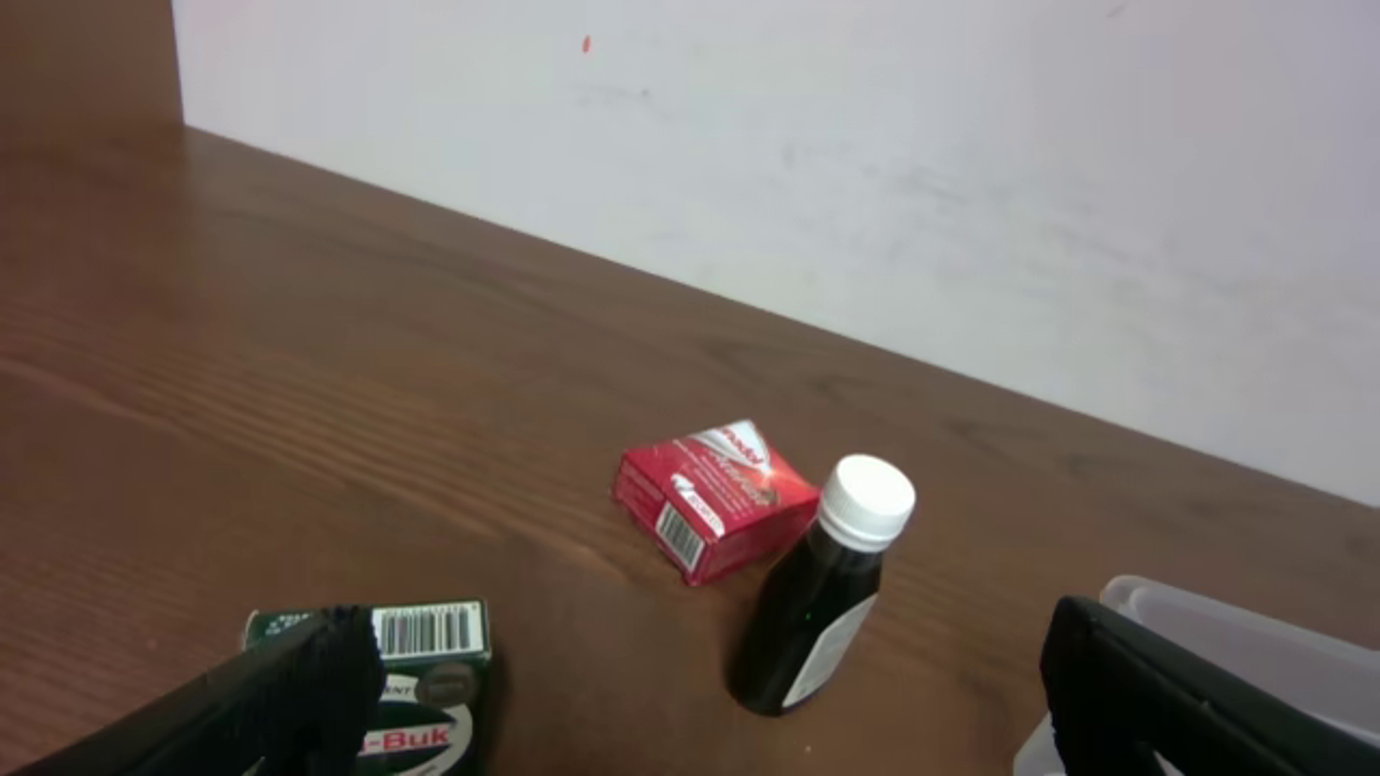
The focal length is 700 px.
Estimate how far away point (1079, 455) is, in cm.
55.6
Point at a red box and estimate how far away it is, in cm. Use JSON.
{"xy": [712, 492], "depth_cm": 33.6}
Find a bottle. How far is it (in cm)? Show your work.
Position in the image: (822, 585)
Edges: (778, 562), (865, 613)
Span in the image = √((865 - 778)² + (613 - 562)²) = 101 px
Actual span ≈ 3.8 cm
Depth = focal length · actual span / span in the image = 700 · 3.8 / 101 = 26.3 cm
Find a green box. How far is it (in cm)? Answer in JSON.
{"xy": [423, 736], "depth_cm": 21.5}
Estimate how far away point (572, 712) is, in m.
0.264
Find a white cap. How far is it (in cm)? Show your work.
Position in the image: (870, 494)
Edges: (843, 544), (888, 463)
Span in the image = √((888 - 843)² + (544 - 463)²) = 93 px
Actual span ≈ 3.3 cm
Depth = focal length · actual span / span in the image = 700 · 3.3 / 93 = 24.8 cm
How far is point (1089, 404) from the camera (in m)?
0.621
